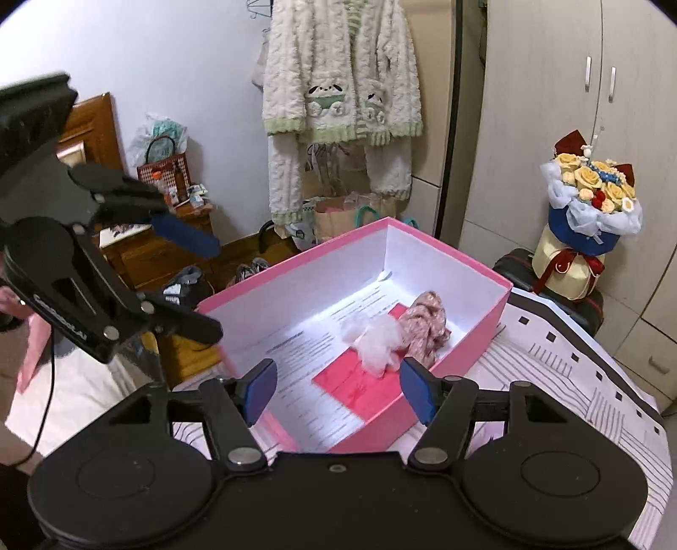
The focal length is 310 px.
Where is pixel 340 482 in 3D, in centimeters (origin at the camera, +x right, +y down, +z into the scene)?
(0.1, 3.4, 5.0)

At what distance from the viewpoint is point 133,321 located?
5.09 inches

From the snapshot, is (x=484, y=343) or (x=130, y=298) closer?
(x=130, y=298)

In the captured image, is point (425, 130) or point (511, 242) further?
point (425, 130)

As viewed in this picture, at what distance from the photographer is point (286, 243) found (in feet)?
5.90

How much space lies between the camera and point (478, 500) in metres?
0.04

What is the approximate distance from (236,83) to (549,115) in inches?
50.89

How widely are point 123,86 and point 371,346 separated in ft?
4.70

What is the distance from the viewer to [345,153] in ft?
4.47

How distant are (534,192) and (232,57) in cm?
135.7

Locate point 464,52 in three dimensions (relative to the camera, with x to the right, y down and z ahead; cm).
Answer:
(46.1, -87.7, 81.2)

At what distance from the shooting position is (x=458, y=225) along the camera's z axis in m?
1.10

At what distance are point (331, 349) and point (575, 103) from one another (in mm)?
882

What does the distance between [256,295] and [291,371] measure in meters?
0.10

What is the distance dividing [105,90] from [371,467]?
5.058 feet

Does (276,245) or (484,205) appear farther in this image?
(276,245)

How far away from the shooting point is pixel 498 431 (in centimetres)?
30.3

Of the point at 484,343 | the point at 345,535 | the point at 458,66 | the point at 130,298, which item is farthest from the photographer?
the point at 458,66

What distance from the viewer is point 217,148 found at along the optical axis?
132.1 cm

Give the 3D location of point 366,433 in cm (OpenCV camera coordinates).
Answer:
(2.2, 10.2, 22.0)

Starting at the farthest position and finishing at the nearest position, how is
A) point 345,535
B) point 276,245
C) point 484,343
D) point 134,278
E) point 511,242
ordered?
point 276,245 > point 134,278 > point 511,242 > point 484,343 > point 345,535

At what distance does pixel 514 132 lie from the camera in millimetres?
730

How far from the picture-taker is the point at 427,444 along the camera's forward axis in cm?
6.1
